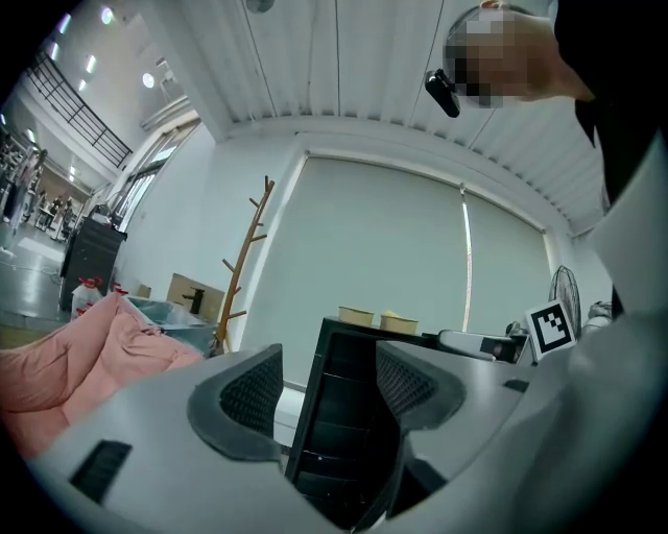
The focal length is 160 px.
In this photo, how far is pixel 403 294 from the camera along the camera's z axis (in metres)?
1.09

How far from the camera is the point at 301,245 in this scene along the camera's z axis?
3.972 feet

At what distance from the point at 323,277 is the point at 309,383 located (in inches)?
31.16

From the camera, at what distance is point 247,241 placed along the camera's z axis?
0.72m

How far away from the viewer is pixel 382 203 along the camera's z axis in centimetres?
128.0

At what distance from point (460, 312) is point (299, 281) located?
51.86 inches

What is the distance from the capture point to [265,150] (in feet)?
4.24

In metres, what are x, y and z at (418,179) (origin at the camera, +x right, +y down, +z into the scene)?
(0.874, -0.884, 1.342)

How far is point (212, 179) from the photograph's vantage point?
4.064 feet

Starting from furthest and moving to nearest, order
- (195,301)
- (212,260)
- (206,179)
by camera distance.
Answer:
(206,179)
(212,260)
(195,301)

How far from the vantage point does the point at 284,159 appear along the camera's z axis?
4.044 feet

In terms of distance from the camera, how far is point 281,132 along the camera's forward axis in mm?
1353

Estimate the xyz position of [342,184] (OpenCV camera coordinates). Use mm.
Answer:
(108, -774, 1350)

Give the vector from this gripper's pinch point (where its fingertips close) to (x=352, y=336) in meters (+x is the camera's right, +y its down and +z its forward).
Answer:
(0.052, 0.145, 0.315)

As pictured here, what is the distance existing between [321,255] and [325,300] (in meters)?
0.35

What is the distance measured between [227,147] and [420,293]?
2507 millimetres

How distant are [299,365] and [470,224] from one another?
1.94 metres

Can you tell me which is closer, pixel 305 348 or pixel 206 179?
pixel 305 348

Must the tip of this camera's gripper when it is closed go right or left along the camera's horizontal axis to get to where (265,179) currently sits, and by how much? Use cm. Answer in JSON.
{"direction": "left", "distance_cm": 37.1}

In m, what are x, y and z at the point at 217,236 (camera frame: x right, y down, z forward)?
(-0.886, -0.244, 1.058)

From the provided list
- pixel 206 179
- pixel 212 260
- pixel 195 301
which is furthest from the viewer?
pixel 206 179

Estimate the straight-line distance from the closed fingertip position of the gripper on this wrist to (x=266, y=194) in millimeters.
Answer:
916

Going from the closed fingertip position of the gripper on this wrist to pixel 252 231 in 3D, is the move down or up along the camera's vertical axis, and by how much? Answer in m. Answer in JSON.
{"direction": "up", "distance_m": 0.239}

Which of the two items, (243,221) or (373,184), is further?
(373,184)

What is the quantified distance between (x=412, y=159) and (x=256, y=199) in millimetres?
1507

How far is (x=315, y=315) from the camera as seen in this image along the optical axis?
107.2cm
